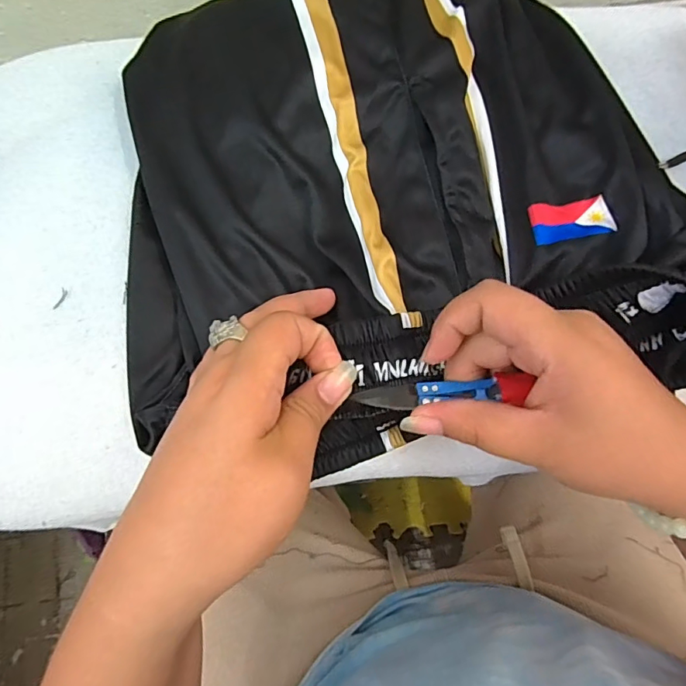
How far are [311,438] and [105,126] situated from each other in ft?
0.880

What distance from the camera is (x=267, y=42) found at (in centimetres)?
29.9

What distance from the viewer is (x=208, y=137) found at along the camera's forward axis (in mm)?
287

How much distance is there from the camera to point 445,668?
0.242 metres

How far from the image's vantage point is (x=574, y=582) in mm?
420

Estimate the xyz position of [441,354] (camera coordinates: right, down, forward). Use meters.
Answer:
(0.046, 0.005, 0.225)

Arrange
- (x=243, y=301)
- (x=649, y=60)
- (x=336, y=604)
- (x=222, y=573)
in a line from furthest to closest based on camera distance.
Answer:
(x=336, y=604) → (x=649, y=60) → (x=243, y=301) → (x=222, y=573)

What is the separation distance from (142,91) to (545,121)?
259 millimetres

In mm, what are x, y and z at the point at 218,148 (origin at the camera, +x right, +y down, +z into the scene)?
(-75, -118, 285)

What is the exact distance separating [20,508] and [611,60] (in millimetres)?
485

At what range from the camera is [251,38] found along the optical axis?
299 mm

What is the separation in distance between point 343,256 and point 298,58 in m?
0.138

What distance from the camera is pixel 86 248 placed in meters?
0.300

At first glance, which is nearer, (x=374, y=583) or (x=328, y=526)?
(x=374, y=583)

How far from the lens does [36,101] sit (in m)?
0.334

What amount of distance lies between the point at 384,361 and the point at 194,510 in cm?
11.3

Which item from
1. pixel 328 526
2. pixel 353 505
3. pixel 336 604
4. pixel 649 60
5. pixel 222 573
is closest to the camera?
pixel 222 573

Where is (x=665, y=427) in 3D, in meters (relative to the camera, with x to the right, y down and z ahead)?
(0.128, 0.033, 0.195)

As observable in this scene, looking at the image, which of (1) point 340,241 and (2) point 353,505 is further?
(2) point 353,505

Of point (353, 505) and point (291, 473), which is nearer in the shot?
point (291, 473)

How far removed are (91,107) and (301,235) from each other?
0.606 feet

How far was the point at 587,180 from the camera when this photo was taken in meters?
0.289

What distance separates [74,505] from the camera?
285mm
